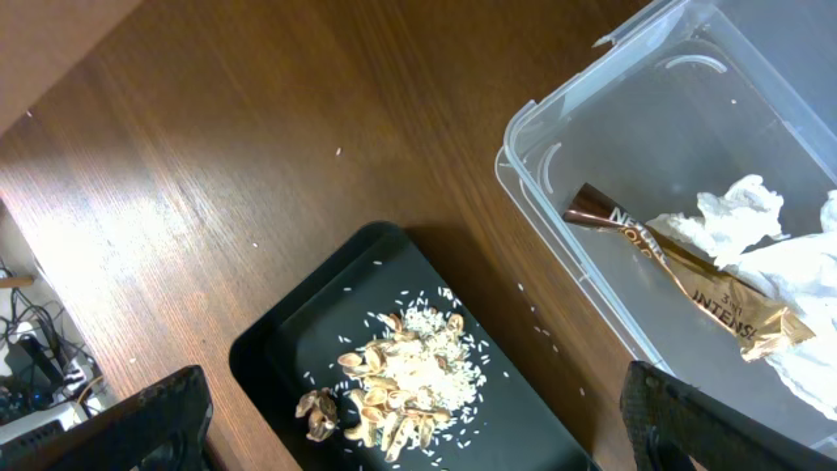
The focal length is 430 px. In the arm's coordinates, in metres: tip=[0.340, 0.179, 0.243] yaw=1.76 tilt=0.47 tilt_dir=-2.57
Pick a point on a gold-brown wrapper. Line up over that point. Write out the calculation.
Gold-brown wrapper: at (708, 283)
Spot straight below the gripper: (476, 273)
Gap right in the image ≈ 0.156 m
Gap up in the image ≈ 0.001 m
Image right, in the arm's axes = (cos(yaw), sin(yaw)) = (cos(1.76), sin(1.76)) = (-0.188, 0.982)
Image up, in the arm's axes = (-sin(yaw), cos(yaw)) = (-0.982, -0.188)
Move = gap right * image right + gap up * image up = 0.156 * (-0.188, 0.982) + 0.001 * (-0.982, -0.188) = (-0.030, 0.153) m
Goal = tip + move = (0.340, 0.179) + (-0.030, 0.153) = (0.310, 0.332) m
Distance to move = sqrt((-0.030)^2 + 0.153^2) = 0.156 m
Lined up already (within 0.02 m)? 0.156 >= 0.02, so no
